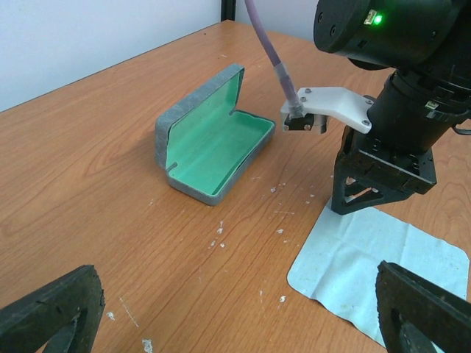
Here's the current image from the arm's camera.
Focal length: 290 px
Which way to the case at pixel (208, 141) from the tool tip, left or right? left
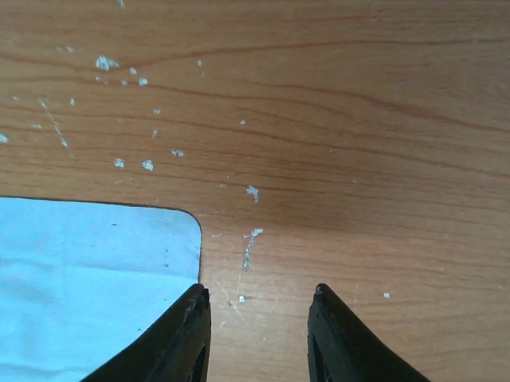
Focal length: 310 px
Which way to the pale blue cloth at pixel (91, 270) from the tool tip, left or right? left
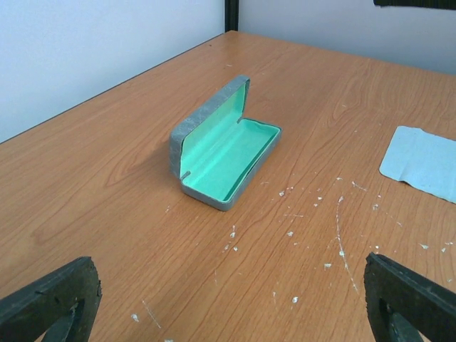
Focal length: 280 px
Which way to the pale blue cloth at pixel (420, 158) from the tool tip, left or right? right
